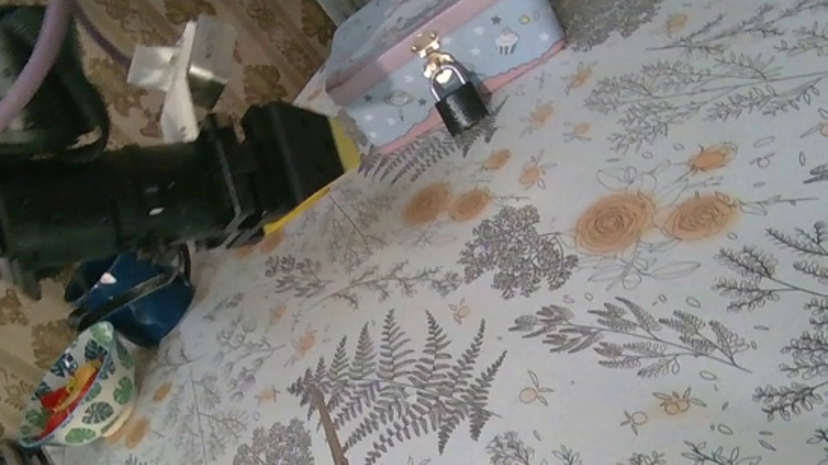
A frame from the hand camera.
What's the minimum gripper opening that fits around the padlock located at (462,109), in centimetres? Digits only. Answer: 3.0
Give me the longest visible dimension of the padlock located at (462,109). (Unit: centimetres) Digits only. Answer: 5.1
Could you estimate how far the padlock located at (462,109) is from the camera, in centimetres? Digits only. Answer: 43.7
